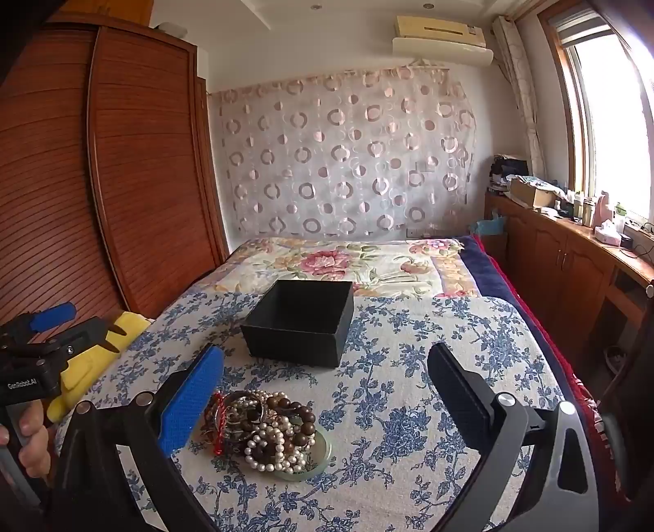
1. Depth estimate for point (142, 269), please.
Point (142, 269) has a depth from the camera of 34.1 inches.
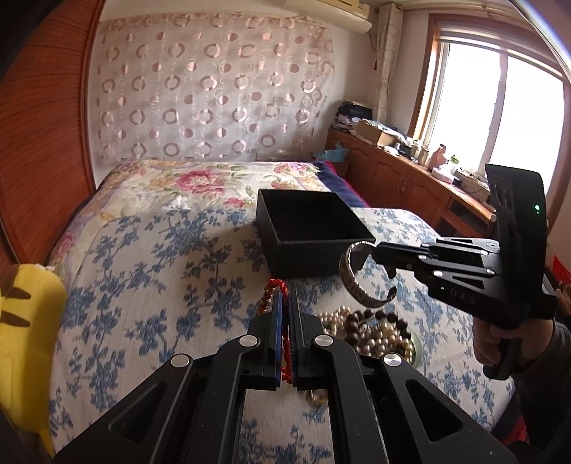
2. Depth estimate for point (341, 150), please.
Point (341, 150) has a depth from the camera of 73.2 inches.
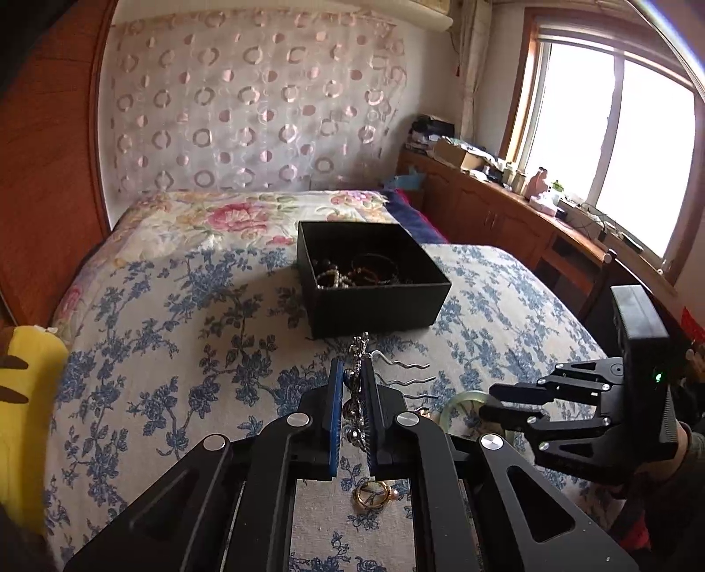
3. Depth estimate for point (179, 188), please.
Point (179, 188) has a depth from the camera of 63.2 inches.
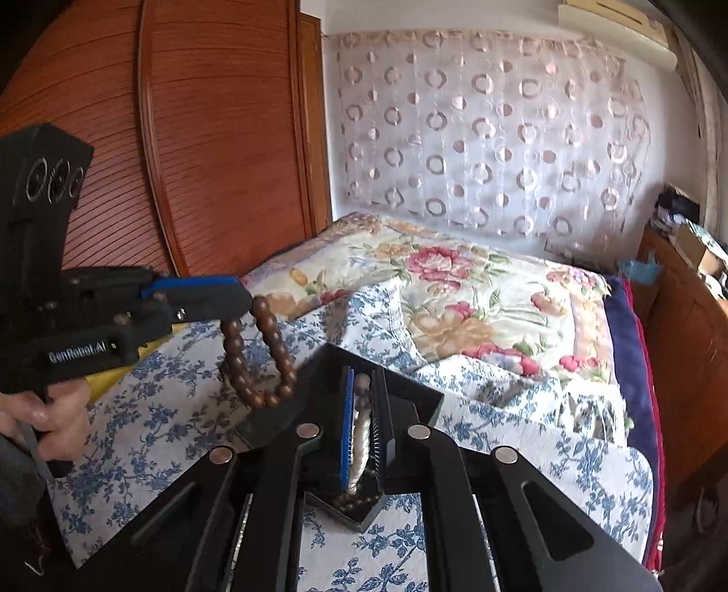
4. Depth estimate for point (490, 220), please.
Point (490, 220) has a depth from the camera of 69.4 inches.
